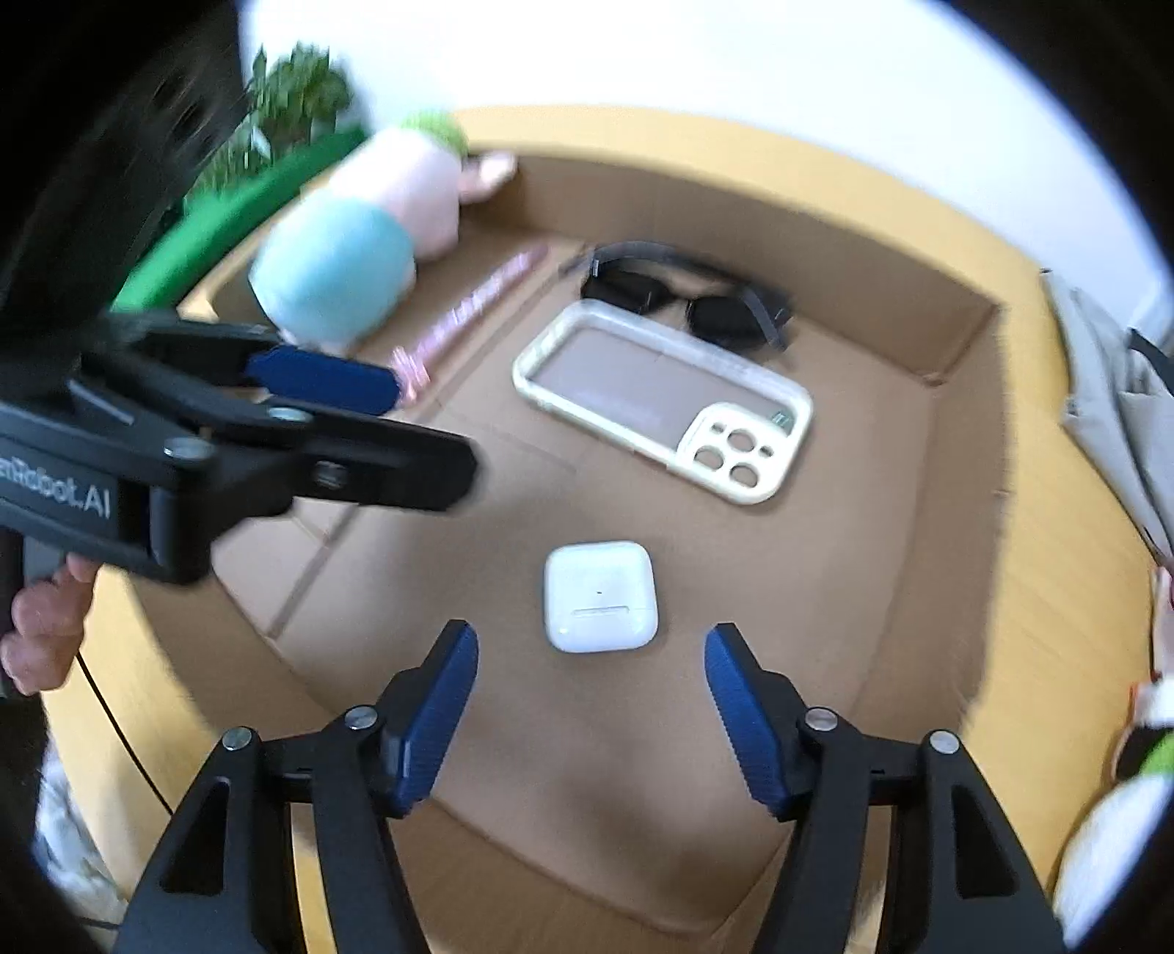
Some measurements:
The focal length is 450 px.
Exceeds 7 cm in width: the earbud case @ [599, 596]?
No.
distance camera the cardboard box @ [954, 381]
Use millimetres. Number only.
190
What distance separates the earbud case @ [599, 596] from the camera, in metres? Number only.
0.173
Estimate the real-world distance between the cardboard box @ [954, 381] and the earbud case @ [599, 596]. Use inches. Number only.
9.2
